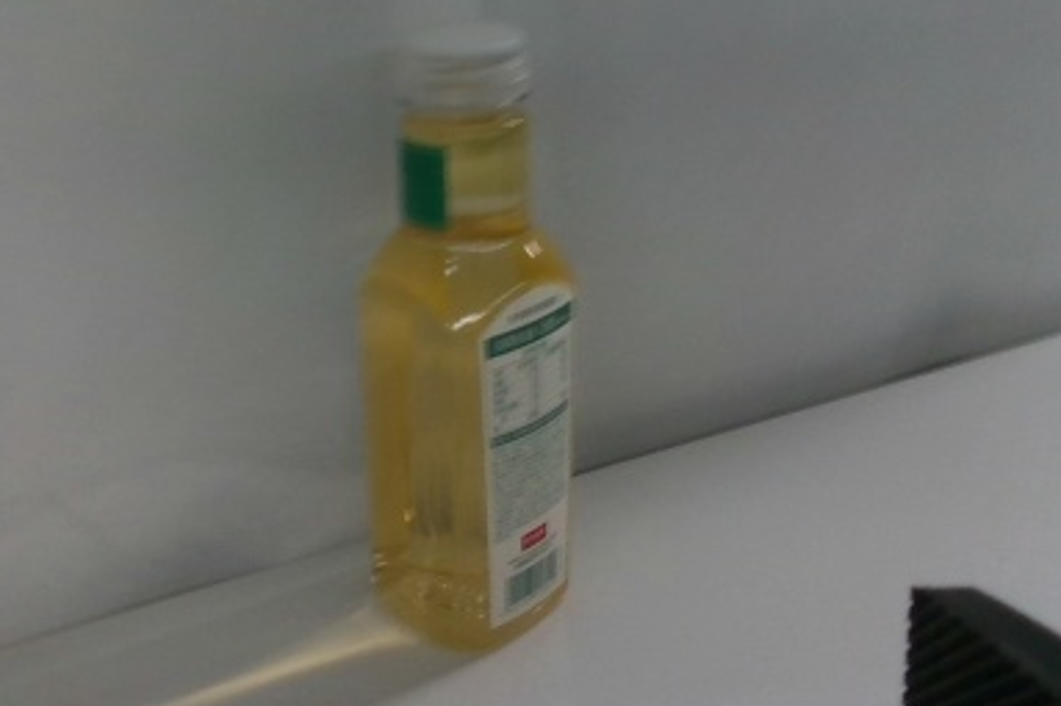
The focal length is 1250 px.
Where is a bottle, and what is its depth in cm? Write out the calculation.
Position in the image: (466, 308)
Endpoints: (364, 336), (569, 336)
Size in pixels = 569 − 364 = 205 px
Real size ≈ 5.8 cm
Distance = focal length × real size / size in pixels = 1250 × 5.8 / 205 = 35.4 cm
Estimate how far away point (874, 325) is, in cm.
57.2
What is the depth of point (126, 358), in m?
0.39
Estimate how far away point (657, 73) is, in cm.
44.8
